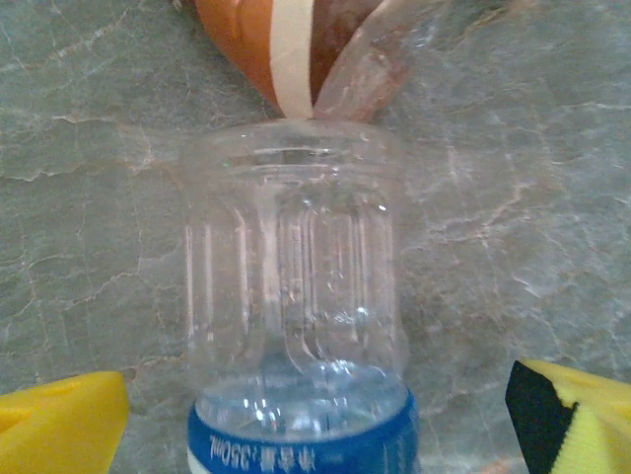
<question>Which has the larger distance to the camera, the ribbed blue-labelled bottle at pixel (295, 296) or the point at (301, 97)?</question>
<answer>ribbed blue-labelled bottle at pixel (295, 296)</answer>
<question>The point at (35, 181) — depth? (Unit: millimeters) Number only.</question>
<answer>147</answer>
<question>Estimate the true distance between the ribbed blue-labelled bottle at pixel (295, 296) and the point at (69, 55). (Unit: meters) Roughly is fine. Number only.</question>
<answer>0.13</answer>
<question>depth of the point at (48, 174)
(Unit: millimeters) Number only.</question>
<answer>147</answer>
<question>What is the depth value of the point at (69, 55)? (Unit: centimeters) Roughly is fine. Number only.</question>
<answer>15</answer>
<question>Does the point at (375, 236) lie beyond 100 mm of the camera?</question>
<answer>yes</answer>
